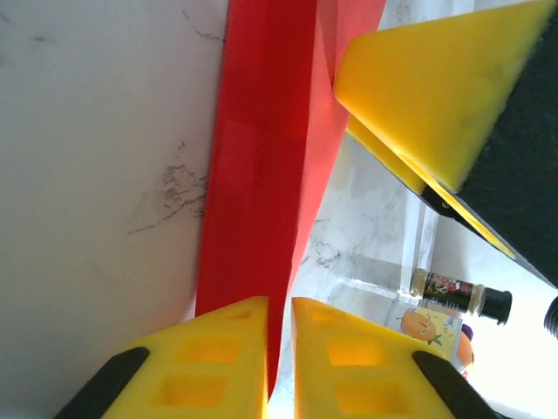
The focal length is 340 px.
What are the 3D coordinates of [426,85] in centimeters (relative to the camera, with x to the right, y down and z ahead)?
(3.0, -2.4, 6.7)

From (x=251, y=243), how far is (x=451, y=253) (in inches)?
24.11

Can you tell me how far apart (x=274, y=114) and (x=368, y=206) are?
0.443ft

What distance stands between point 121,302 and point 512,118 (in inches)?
3.27

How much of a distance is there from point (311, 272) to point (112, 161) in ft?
0.351

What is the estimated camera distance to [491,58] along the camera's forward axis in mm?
60

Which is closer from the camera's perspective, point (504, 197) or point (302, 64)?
point (504, 197)

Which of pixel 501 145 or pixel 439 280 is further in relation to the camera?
pixel 439 280

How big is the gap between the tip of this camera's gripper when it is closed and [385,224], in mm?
179

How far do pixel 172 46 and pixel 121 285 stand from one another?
0.164 feet

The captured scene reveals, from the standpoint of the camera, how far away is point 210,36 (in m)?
0.078

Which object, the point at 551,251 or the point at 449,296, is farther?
the point at 449,296

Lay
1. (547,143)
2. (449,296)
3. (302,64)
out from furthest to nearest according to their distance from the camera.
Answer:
1. (449,296)
2. (302,64)
3. (547,143)

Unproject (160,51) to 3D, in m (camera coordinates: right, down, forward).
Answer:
(-0.023, -0.031, 0.068)

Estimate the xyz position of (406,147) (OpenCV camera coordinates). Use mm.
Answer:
(26, -12, 70)

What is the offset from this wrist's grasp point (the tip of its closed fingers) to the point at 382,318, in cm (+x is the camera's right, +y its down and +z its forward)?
(9.4, 7.0, 21.3)

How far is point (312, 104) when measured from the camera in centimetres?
9.2

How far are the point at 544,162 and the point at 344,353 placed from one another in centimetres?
5.3

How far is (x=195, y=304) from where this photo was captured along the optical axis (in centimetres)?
9.0

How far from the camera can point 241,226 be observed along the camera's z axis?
89 millimetres

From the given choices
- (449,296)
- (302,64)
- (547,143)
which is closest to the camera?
(547,143)

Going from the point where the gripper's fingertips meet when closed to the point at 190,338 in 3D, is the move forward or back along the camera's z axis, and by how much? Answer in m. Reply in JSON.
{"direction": "back", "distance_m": 0.026}

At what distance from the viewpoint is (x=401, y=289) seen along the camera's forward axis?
37.1 centimetres

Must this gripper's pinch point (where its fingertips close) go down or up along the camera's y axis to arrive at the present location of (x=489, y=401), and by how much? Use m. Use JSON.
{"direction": "down", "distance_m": 0.330}

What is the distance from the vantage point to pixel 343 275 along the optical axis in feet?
0.624

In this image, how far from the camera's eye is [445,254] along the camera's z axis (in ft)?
2.018

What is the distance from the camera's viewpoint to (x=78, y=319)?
63 mm
